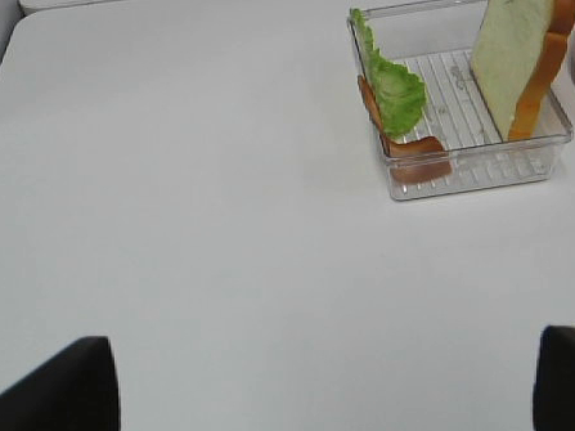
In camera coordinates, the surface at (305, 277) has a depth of 0.432 m.
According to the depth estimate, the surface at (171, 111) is 0.565 m from the camera.
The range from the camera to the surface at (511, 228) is 0.440 m.
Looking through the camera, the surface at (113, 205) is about 0.498 m away.
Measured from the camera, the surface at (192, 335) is 0.413 m away.
